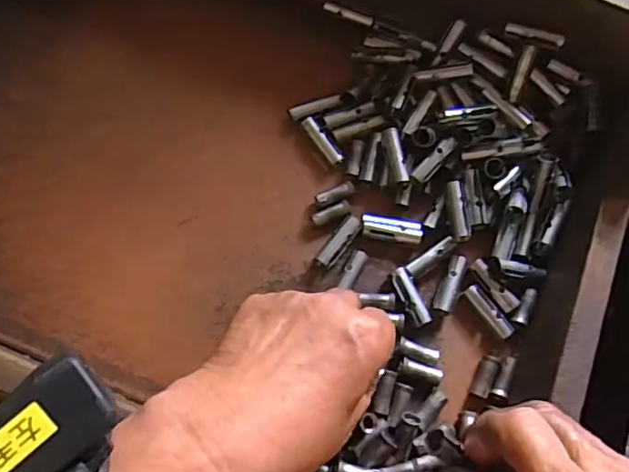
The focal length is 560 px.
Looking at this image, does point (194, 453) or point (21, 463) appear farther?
point (194, 453)

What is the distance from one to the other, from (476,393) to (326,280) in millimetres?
111

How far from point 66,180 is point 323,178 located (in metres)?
0.165

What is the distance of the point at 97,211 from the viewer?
0.355m

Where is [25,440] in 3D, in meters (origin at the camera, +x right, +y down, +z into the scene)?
(-0.095, 0.067, 0.184)

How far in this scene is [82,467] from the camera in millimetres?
188

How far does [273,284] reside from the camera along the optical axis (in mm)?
343

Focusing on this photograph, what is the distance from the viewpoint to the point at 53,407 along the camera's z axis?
0.614 ft

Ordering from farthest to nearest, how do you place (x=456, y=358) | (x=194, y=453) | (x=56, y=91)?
(x=56, y=91), (x=456, y=358), (x=194, y=453)

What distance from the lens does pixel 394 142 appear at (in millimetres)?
357

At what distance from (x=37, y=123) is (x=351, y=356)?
10.62 inches

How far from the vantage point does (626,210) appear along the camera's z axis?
0.322 metres

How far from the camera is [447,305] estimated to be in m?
0.338

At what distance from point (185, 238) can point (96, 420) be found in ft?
0.553

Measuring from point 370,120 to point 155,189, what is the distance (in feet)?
0.486

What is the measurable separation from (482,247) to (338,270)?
93mm

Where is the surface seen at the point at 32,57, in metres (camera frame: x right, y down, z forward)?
(-0.194, -0.123, 0.388)

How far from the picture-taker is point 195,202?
35.6cm

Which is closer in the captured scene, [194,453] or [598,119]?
[194,453]

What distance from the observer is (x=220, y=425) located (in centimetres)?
22.1

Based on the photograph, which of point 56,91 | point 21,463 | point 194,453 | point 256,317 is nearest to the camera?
point 21,463

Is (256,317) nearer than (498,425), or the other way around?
(498,425)

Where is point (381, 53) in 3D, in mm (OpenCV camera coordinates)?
(47, -127, 391)
